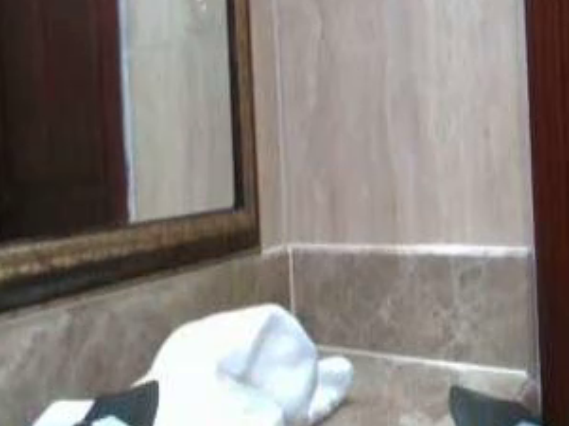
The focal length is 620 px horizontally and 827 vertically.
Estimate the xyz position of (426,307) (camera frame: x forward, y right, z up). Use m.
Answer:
(0.861, 0.196, -0.097)

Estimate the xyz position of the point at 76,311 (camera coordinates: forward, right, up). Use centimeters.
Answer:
(65.7, -22.1, -7.8)

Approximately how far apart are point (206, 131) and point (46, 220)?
1.953 feet

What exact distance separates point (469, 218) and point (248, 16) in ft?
1.231

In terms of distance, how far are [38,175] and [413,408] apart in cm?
109.2

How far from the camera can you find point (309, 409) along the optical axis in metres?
0.648

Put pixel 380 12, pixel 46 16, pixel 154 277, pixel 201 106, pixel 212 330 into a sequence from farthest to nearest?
pixel 46 16 → pixel 201 106 → pixel 380 12 → pixel 154 277 → pixel 212 330

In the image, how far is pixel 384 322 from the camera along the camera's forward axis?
895 millimetres

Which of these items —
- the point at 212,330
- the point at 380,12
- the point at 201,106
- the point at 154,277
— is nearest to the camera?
the point at 212,330

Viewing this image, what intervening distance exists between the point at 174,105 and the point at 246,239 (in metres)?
0.305

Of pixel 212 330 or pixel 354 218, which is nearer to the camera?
pixel 212 330

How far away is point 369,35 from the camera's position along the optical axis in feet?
2.993

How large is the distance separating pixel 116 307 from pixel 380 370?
36.3cm

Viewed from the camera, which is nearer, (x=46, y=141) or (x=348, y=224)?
(x=348, y=224)

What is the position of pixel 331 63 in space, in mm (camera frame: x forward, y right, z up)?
(947, 73, 172)

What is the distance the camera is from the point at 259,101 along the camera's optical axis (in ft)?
3.187

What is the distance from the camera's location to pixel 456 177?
84.8 cm

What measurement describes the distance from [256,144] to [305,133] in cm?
10.7

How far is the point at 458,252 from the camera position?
837 mm

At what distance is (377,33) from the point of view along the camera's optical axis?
906 mm

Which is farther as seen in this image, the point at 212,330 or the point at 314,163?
the point at 314,163

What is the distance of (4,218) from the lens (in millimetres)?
1515

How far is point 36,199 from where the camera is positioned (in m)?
1.480
